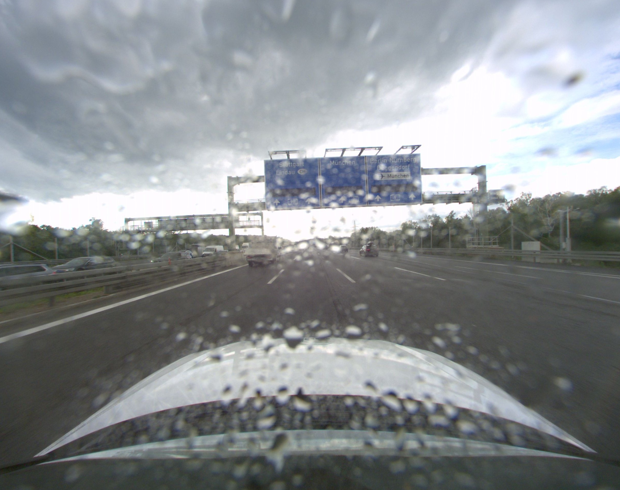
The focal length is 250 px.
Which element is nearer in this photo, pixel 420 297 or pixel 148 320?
pixel 148 320

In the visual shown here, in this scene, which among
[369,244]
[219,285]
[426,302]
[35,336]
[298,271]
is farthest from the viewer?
[369,244]

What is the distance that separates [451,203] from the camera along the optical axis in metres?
28.1

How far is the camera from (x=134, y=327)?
4862 millimetres

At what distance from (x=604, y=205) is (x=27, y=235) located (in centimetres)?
14607

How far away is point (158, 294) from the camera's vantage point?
323 inches

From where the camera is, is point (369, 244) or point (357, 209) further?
point (369, 244)

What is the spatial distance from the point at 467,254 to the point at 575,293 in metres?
28.4

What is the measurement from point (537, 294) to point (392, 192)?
2120cm

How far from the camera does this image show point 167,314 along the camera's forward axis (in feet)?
19.0

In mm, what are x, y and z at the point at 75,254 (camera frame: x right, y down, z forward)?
(-68754, 2670, 71996)

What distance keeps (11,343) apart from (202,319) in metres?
3.06

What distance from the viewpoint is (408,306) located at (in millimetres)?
6187

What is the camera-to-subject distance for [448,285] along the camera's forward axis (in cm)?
903

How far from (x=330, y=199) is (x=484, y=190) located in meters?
17.0

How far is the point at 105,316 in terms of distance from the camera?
6.00 m

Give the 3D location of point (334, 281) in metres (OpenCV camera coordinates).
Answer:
(1.05, 1.53, 10.66)

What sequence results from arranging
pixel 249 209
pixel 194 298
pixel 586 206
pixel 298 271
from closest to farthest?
pixel 194 298, pixel 298 271, pixel 249 209, pixel 586 206

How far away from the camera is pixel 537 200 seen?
203ft

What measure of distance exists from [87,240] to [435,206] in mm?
95232

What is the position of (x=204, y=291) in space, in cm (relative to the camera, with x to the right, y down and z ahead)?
(-375, 164, 878)

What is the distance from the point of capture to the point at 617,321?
475 cm

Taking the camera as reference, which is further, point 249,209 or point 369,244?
point 369,244
